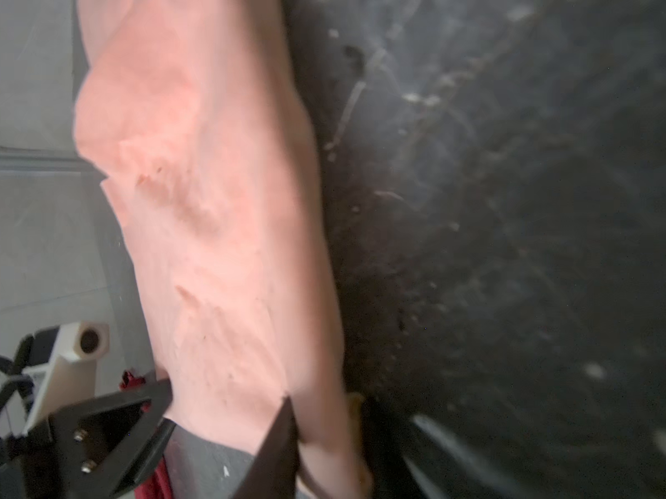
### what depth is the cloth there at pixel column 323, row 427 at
0.075 m.

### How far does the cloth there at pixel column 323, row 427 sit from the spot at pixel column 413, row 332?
0.034 m.

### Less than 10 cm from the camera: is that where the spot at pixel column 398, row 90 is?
Yep.

